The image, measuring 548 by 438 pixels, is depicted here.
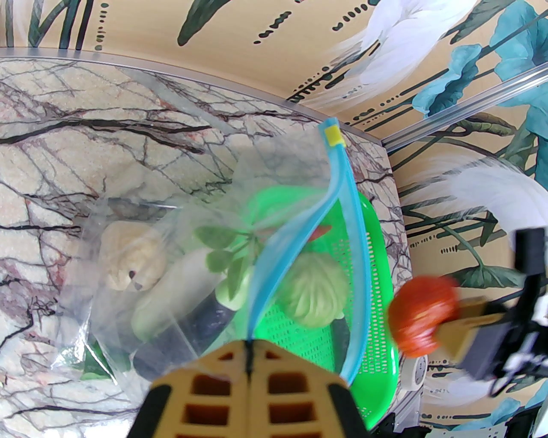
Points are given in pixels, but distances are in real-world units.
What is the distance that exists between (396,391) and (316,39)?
779 millimetres

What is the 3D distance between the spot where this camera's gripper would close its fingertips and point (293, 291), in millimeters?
240

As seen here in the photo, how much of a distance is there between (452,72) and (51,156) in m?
0.740

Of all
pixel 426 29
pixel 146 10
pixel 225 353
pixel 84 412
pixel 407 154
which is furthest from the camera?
pixel 407 154

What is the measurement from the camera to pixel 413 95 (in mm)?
542

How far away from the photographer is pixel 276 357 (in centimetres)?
7.5

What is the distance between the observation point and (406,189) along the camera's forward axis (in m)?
0.747

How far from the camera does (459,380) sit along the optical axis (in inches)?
20.55

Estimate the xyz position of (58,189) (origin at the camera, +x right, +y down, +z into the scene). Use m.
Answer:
(-0.205, -0.023, 0.255)

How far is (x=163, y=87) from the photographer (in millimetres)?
367

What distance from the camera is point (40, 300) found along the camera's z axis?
0.215m

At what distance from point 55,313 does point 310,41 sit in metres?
0.500

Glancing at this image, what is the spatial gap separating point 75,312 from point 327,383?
0.883ft

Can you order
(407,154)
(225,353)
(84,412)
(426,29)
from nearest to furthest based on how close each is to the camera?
(225,353), (84,412), (426,29), (407,154)

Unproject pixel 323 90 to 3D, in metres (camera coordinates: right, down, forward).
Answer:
(0.149, -0.241, 0.522)

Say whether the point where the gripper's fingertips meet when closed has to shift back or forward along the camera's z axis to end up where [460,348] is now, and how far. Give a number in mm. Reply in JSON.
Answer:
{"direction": "forward", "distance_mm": 68}

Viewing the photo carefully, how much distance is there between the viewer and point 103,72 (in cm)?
31.5

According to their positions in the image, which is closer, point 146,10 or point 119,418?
point 119,418

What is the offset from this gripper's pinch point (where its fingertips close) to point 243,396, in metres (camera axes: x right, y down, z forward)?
(0.004, -0.001, -0.033)

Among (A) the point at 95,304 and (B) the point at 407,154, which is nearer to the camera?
(A) the point at 95,304

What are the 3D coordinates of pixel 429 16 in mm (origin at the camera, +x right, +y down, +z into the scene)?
(296, -319, 300)

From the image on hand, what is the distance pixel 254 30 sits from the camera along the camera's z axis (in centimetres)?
35.5

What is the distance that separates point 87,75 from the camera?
0.986 ft

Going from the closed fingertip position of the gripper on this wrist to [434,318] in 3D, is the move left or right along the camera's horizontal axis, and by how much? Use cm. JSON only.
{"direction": "right", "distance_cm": 16.7}

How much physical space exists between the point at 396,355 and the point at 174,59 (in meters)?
0.590

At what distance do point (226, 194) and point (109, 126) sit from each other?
6.94 inches

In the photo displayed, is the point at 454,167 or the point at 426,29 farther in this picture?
the point at 454,167
